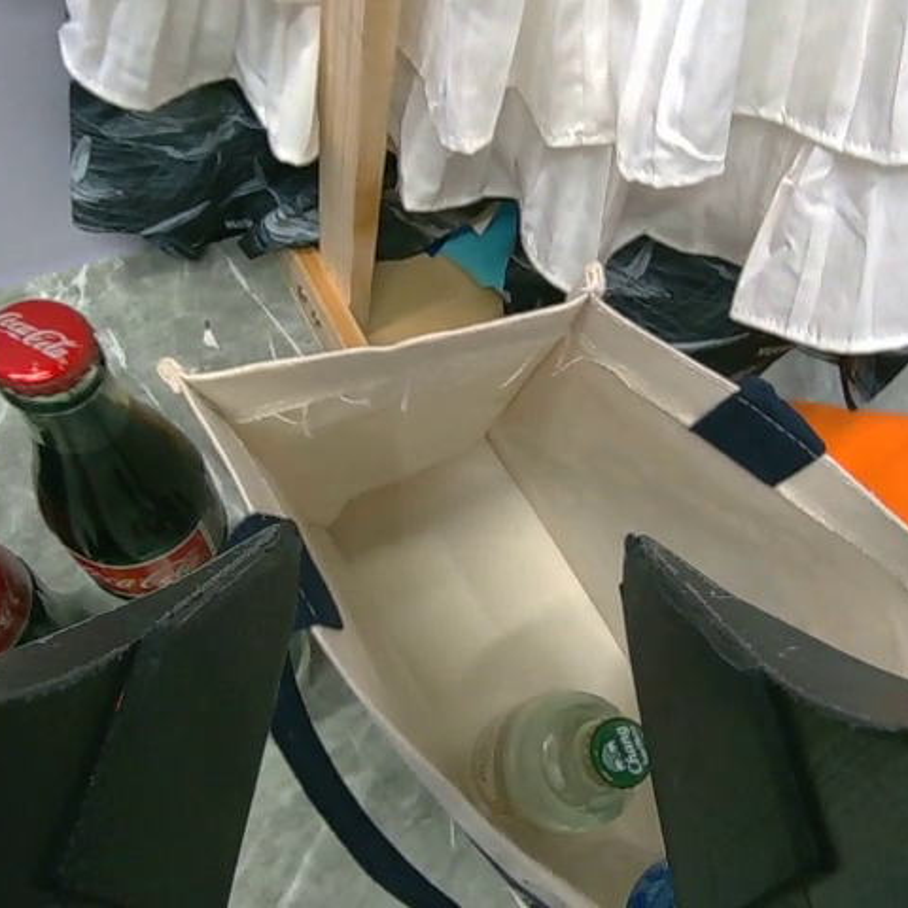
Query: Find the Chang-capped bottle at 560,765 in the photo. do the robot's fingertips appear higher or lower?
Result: higher
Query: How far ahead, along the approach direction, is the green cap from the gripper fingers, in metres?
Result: 0.018 m
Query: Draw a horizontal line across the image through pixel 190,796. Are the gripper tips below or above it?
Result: above
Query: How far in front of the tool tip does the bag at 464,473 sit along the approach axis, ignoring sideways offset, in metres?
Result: 0.233 m
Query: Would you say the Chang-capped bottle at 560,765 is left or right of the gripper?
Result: right
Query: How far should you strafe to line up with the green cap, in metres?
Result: 0.056 m to the right
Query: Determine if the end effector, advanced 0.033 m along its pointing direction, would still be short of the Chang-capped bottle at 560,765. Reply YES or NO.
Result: NO
